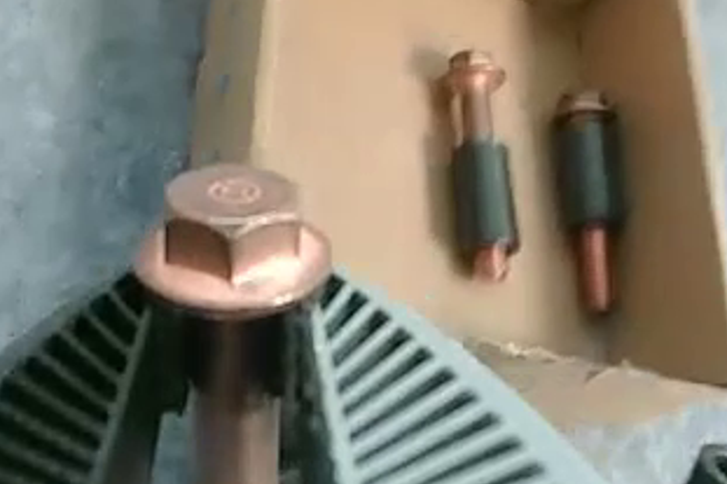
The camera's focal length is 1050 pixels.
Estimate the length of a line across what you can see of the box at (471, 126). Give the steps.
Real size ≈ 16.7 cm
Edge pixels: (207, 19), (722, 228)
Size in pixels = √((722 − 207)² + (228 − 19)²) = 556 px
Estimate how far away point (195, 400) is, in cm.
12.0
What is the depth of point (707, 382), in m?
0.302
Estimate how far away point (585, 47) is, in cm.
38.6
